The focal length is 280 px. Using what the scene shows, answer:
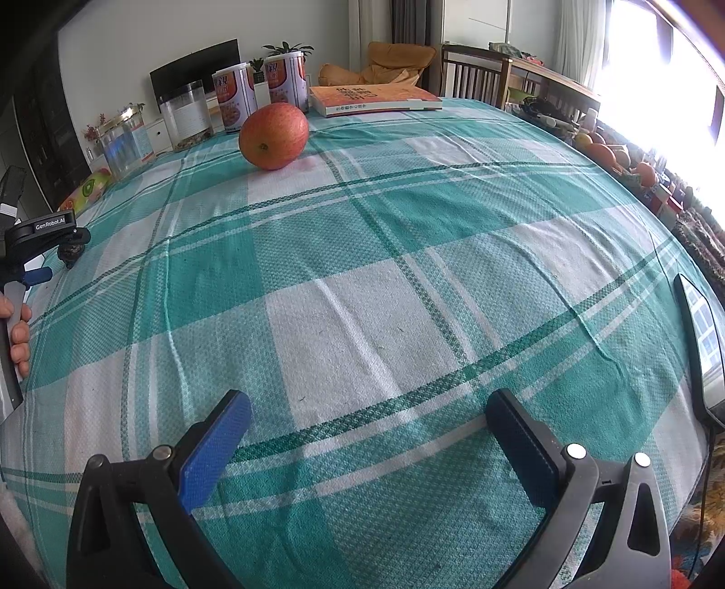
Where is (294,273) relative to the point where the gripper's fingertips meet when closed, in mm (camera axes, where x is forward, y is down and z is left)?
(23, -58, 42)

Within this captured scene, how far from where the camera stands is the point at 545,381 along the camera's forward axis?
11.0 centimetres

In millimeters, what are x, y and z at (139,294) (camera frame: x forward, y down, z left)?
(146, -12, 158)

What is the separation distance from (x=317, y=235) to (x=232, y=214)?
0.080 m

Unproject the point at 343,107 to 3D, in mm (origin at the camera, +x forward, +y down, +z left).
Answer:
(331, -304, 35)

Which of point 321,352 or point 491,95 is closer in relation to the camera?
point 321,352

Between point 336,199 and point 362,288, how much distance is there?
0.091m

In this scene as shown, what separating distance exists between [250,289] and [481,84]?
2.185 metres

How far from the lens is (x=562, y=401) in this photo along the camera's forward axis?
103mm

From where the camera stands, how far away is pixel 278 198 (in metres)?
0.201

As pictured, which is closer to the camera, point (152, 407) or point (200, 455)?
point (200, 455)

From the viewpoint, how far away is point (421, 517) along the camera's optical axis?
8.0 cm

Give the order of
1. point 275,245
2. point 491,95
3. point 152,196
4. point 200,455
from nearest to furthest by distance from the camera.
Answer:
point 200,455 → point 275,245 → point 152,196 → point 491,95

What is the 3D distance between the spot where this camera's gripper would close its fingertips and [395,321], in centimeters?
3.5

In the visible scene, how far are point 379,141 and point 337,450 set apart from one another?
0.297 m

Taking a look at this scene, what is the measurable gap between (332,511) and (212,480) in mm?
45

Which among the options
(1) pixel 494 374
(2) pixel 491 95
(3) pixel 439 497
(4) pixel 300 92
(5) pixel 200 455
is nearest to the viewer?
(5) pixel 200 455

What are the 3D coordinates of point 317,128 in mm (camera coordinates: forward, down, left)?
(309, -244, 65)

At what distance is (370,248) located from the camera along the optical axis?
16.3cm

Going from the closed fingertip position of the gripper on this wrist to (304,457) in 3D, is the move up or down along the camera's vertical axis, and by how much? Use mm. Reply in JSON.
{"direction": "down", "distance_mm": 19}

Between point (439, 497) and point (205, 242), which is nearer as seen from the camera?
point (439, 497)

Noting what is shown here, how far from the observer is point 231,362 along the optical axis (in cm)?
11.9

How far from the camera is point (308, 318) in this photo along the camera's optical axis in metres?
0.134

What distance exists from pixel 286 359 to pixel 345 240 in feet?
0.275

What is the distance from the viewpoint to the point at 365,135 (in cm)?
28.0

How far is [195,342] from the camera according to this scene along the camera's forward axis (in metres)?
0.125

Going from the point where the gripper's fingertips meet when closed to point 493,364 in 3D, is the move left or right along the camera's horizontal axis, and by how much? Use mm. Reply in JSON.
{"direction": "right", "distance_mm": 57}
